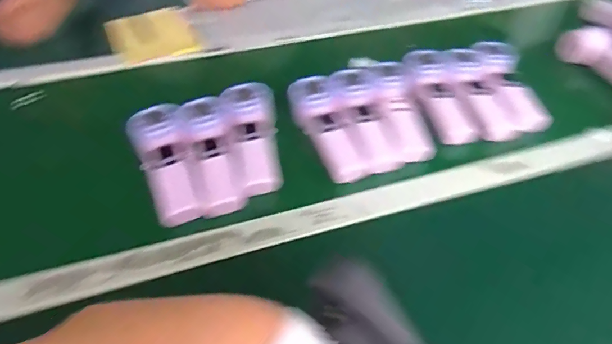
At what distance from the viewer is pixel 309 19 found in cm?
87.7

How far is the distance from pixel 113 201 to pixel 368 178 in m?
0.502

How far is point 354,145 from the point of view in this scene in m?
0.529

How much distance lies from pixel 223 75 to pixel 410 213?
0.466 metres

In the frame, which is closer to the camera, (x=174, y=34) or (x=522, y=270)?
(x=522, y=270)

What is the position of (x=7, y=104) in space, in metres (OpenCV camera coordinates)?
(-0.431, -0.100, 0.653)

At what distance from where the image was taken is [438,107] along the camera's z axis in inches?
21.77

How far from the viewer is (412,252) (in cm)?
45.2

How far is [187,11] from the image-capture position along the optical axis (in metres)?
0.839

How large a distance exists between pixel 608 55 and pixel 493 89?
0.247 metres

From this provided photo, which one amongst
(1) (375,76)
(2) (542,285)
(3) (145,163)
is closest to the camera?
(2) (542,285)

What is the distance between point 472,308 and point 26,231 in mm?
665

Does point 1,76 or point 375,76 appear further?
point 1,76

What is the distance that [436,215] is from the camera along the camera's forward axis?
1.504ft

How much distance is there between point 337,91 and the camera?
1.862ft

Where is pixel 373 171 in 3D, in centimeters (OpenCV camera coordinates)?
(8.7, 0.0, 52.0)

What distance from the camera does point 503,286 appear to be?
16.98 inches

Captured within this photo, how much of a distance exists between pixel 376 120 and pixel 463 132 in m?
0.118

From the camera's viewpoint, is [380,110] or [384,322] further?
[380,110]

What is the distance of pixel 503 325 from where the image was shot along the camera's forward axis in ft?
1.386

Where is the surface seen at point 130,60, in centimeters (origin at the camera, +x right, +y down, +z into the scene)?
(-30.0, -19.4, 75.1)

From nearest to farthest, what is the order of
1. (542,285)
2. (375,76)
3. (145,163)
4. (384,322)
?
(384,322) → (542,285) → (145,163) → (375,76)

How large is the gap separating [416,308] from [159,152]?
0.353 meters
